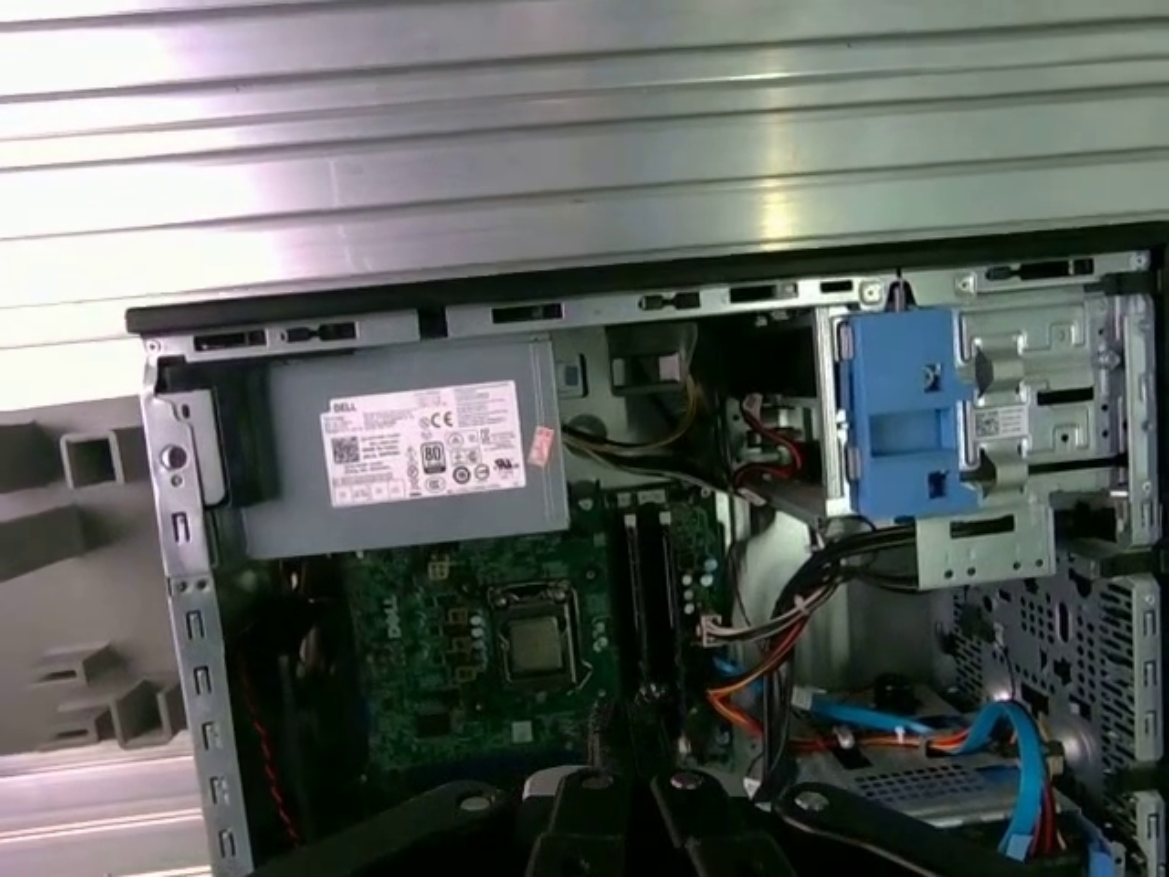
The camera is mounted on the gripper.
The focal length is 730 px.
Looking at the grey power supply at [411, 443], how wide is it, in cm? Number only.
7.8
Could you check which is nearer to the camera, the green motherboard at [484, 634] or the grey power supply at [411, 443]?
grey power supply
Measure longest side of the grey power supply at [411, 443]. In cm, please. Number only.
11.2
